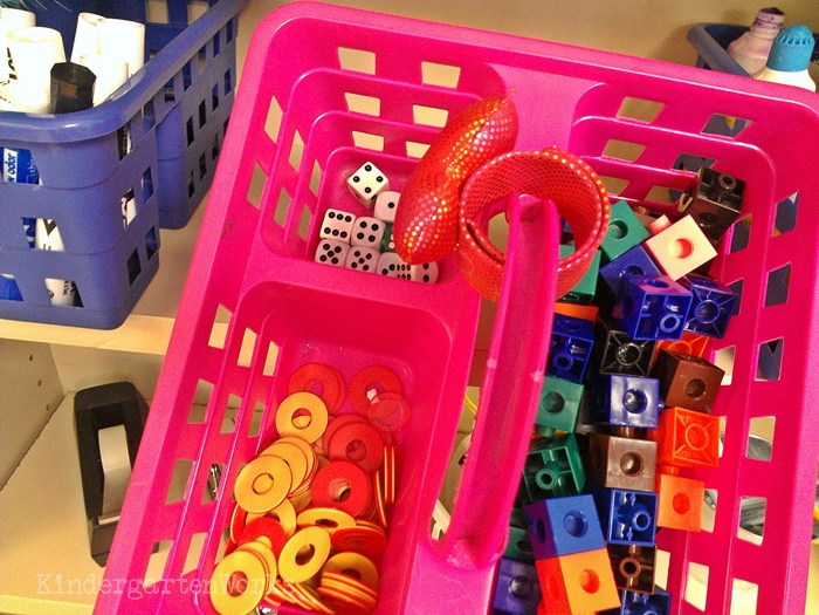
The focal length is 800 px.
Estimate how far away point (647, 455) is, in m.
0.269
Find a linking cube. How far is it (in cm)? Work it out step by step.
Location: (578, 582)
Edges: (538, 580), (616, 586)
Apparent size = sqrt((616 - 538)**2 + (586 - 580)**2) = 78 px
Physical size ~ 2.5 cm
Distance from the camera = focal length * physical size / apparent size = 800 * 2.5 / 78 = 25.6 cm
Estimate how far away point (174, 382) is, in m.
0.250
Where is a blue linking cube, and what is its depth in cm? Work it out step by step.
Location: (564, 526)
Edges: (529, 530), (599, 524)
Apparent size = sqrt((599 - 529)**2 + (530 - 524)**2) = 70 px
Physical size ~ 2.3 cm
Distance from the camera = focal length * physical size / apparent size = 800 * 2.3 / 70 = 26.3 cm
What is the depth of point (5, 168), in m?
0.247
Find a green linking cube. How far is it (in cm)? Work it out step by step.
Location: (553, 469)
Edges: (530, 499), (576, 438)
Apparent size = sqrt((576 - 530)**2 + (499 - 438)**2) = 76 px
Physical size ~ 2.6 cm
Distance from the camera = focal length * physical size / apparent size = 800 * 2.6 / 76 = 27.4 cm
